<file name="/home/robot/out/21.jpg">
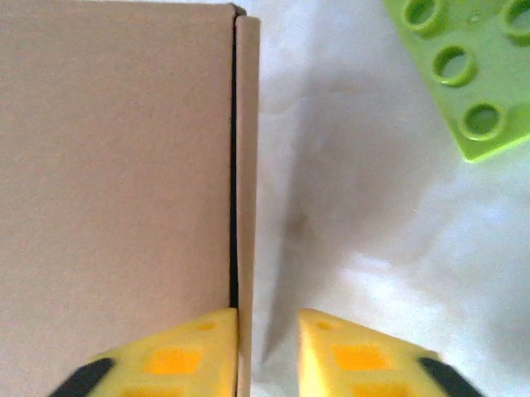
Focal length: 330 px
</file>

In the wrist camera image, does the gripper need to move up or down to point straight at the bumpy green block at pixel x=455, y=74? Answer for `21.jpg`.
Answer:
Up.
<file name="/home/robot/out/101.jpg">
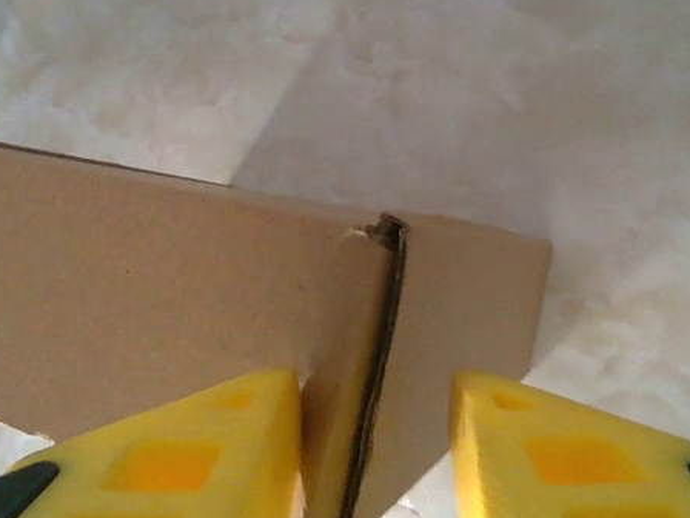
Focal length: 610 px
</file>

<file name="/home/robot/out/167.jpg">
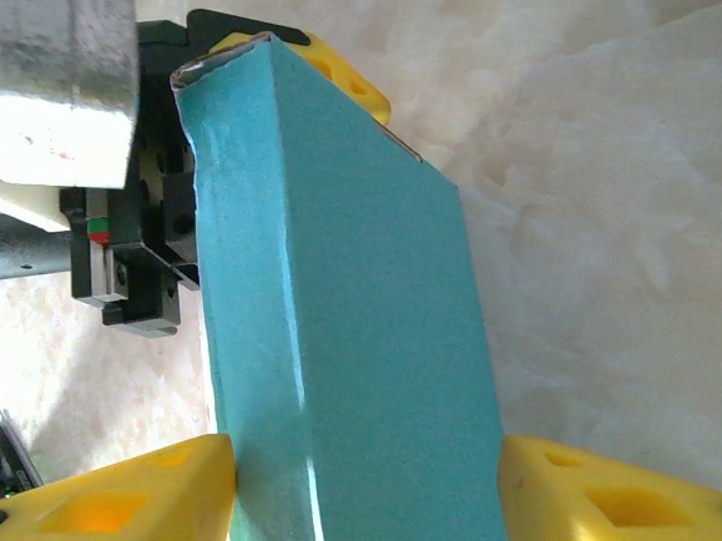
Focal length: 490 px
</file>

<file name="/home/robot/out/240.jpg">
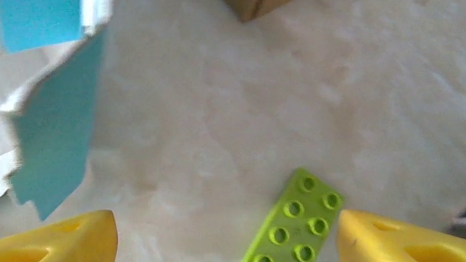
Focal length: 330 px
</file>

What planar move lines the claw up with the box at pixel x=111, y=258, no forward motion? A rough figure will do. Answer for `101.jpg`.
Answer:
Left by 5cm, then up by 1cm.
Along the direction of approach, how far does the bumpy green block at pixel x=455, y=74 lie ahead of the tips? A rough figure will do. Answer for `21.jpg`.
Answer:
2cm.
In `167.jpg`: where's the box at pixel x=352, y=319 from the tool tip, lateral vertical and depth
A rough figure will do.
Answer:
Left by 0cm, then up by 2cm, then forward by 2cm.
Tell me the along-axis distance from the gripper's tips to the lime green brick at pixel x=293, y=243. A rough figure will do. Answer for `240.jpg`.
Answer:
5cm.
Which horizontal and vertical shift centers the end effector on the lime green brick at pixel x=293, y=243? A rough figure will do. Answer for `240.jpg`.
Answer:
Right by 3cm, then down by 7cm.
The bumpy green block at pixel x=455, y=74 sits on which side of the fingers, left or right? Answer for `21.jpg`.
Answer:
Right.
